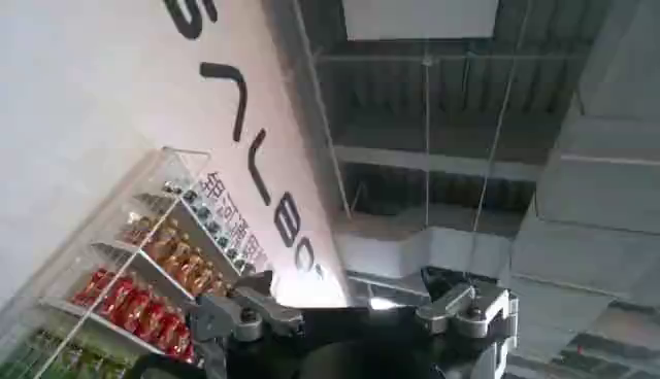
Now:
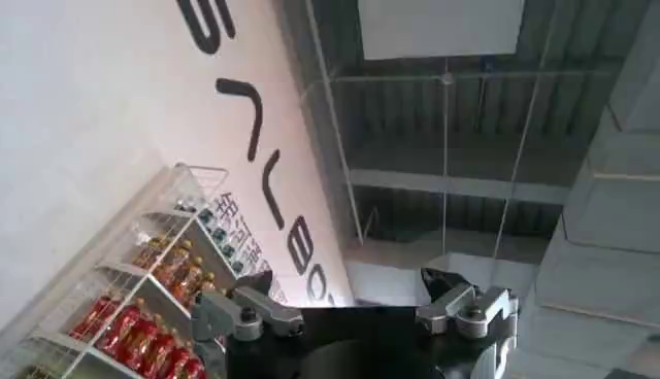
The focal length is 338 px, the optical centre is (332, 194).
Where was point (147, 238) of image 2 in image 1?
[138, 217]
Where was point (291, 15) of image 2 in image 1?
out of view
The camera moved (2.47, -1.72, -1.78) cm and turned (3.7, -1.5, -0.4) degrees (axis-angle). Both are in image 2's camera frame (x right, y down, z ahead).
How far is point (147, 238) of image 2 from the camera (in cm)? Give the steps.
Same point in image 1: (138, 217)
Lens distortion: small
Corrected for the turn = (138, 217) rotated by (-3.7, 1.5, 0.4) degrees = (148, 237)
Shift in x = 148 - 147 = 1 px, too small to triangulate
Depth by eye ~ 115.7 cm
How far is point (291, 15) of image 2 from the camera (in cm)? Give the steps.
Same point in image 1: out of view, so can't triangulate
Depth by eye ~ 208.6 cm
